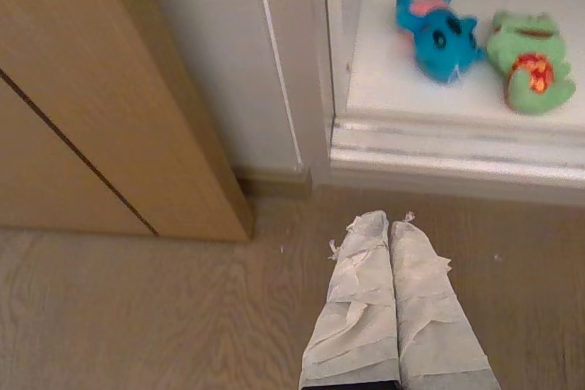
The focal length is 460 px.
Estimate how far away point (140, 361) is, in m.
0.68
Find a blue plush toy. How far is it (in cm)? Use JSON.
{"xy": [448, 51], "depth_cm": 71.3}
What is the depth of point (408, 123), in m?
0.76
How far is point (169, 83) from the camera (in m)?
0.42
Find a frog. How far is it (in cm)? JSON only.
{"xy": [526, 44], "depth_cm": 70.4}
